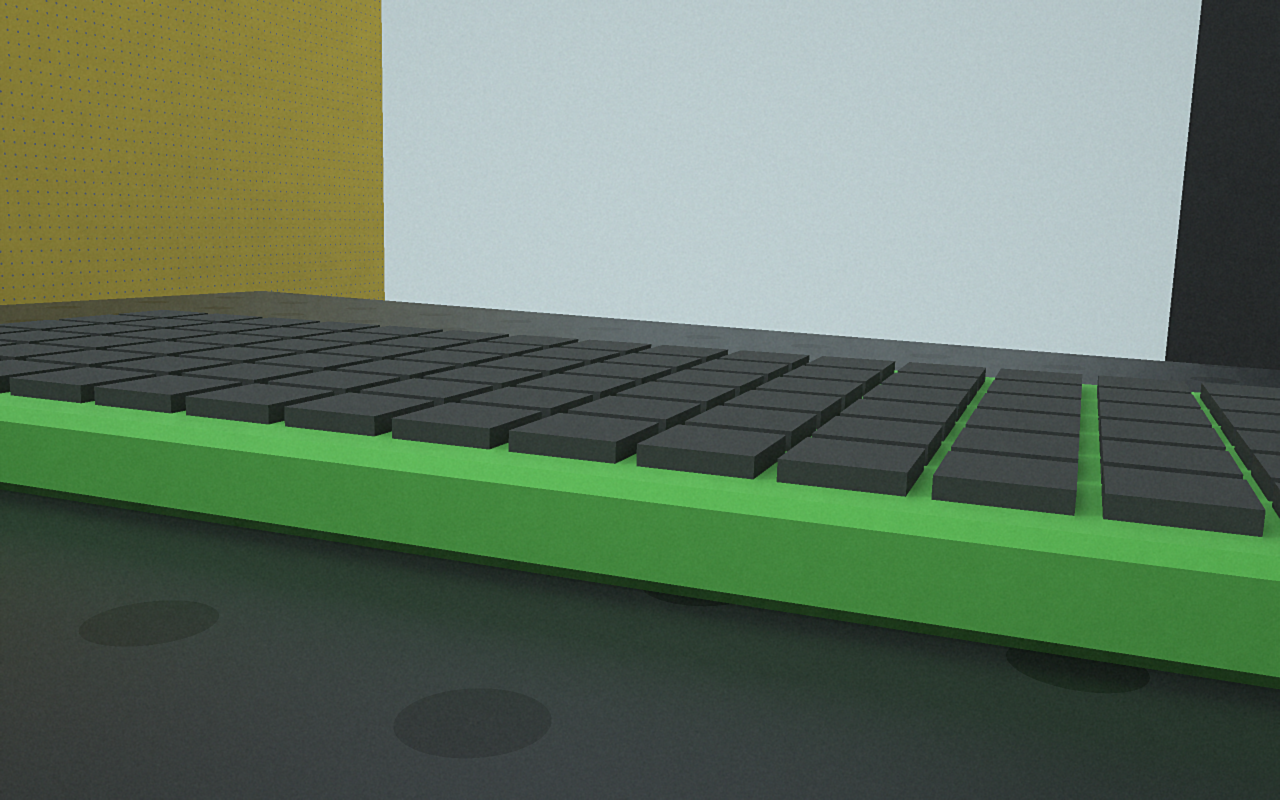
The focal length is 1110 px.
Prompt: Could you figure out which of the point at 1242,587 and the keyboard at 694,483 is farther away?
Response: keyboard at 694,483

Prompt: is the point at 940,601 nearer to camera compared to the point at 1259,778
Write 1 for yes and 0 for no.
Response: 0

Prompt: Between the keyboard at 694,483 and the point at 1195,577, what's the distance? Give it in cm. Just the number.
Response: 5.6

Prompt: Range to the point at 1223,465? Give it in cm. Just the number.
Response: 14.2

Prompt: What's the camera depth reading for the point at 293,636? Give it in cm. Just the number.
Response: 12.2

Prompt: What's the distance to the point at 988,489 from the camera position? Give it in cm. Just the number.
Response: 13.0

